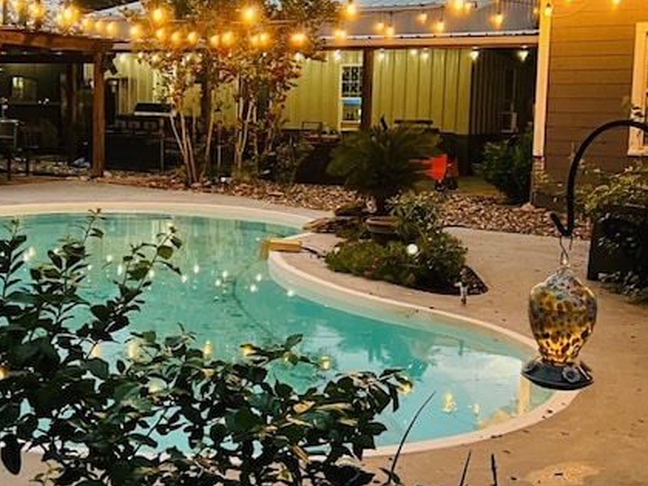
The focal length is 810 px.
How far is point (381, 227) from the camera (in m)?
7.79
